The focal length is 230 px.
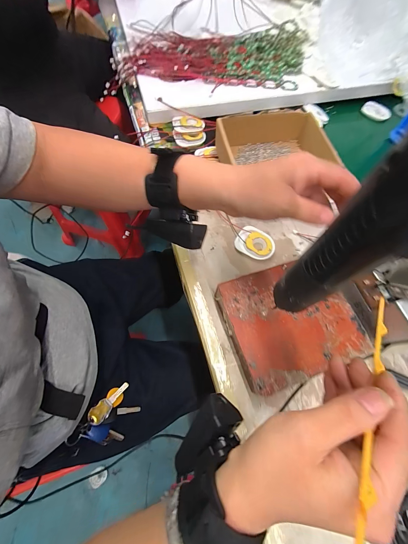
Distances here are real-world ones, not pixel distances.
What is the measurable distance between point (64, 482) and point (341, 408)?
2.009 ft

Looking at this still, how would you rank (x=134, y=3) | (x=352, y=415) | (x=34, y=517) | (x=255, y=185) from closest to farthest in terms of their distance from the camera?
(x=352, y=415), (x=255, y=185), (x=34, y=517), (x=134, y=3)

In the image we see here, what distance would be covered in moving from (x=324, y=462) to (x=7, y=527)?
61.4 centimetres

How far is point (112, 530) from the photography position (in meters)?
0.187

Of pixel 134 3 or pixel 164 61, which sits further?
pixel 134 3

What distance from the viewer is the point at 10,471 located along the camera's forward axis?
0.639 feet

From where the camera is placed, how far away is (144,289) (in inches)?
21.60

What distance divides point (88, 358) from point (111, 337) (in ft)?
0.297

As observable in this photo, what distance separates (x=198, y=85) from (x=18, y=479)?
72.0 cm

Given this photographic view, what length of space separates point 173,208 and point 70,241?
112.3 centimetres

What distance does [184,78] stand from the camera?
45.4cm

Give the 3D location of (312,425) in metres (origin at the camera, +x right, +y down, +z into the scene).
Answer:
(0.060, 0.086, 0.127)

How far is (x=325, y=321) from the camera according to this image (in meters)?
0.267

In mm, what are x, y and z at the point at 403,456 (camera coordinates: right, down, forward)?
(101, 93, 116)

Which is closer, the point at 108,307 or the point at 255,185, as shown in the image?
the point at 255,185

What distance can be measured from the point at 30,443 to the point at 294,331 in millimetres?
360

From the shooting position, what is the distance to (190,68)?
1.500 feet

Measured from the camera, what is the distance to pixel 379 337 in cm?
18.2

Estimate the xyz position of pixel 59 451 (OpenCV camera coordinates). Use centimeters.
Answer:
(-20.8, 25.8, 33.0)

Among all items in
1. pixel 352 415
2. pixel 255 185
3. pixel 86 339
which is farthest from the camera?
pixel 86 339

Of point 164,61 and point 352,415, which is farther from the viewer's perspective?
point 164,61

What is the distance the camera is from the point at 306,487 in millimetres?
117

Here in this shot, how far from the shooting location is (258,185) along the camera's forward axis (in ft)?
0.624
